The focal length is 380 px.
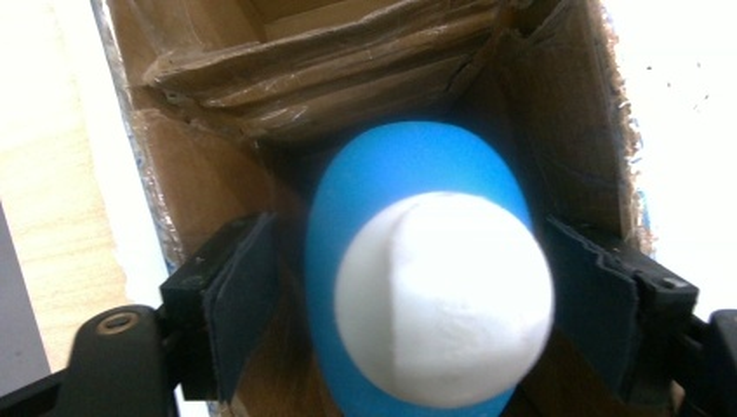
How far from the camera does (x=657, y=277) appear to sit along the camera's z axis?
2.53 inches

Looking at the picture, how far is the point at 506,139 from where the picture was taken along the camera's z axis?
13.3cm

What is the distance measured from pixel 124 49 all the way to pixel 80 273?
0.25m

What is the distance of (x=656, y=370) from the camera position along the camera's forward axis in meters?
0.07

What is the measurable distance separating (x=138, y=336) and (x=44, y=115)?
0.988 ft

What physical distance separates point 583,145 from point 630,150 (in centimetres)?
1.4

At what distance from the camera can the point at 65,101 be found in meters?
0.27

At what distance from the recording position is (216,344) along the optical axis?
0.06m

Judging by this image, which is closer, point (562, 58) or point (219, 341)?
point (219, 341)

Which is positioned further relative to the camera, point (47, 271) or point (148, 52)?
point (47, 271)

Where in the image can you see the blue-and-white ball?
[433,287]

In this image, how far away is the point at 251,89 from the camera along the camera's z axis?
0.373ft

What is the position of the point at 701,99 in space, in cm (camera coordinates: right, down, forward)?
(21.6, -7.1, 24.3)

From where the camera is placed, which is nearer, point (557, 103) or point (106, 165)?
point (557, 103)

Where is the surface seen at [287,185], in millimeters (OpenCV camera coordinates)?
(-38, -11, 178)

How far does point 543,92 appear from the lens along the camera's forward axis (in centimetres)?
10.2

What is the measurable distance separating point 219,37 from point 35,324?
10.68 inches

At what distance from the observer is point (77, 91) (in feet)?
0.87
